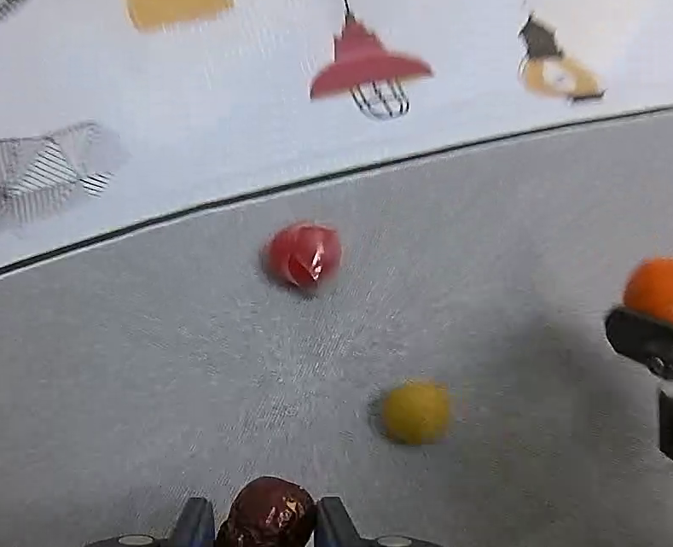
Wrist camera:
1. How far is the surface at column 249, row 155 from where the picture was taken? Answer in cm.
around 34.5 cm
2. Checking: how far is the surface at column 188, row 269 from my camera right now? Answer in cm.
around 29.9 cm
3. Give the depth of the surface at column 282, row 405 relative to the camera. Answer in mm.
around 262 mm
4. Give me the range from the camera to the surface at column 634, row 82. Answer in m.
around 0.421 m
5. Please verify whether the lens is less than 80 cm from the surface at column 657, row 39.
yes
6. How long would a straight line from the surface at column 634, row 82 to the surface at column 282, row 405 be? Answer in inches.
around 14.0 in
